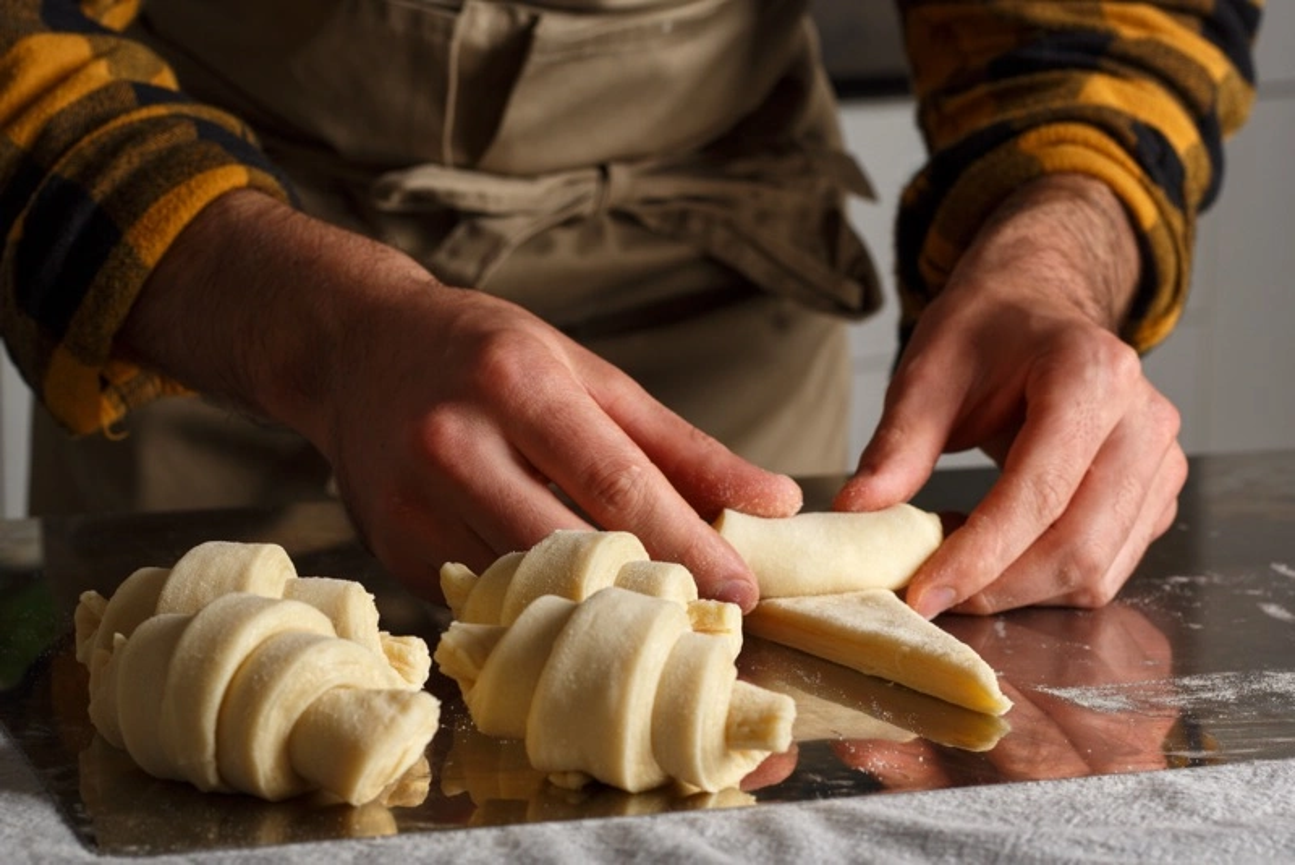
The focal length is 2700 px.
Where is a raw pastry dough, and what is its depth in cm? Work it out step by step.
Location: (254, 677)
Edge pixels: (76, 629), (436, 726)
Apparent size = sqrt((436 - 76)^2 + (726 - 629)^2) = 373 px
True size ≈ 11.0 cm
Distance = focal length * true size / apparent size = 2700 * 11.0 / 373 = 79.6 cm
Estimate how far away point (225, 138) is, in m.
1.059
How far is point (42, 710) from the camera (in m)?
0.877
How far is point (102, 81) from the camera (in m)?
1.072
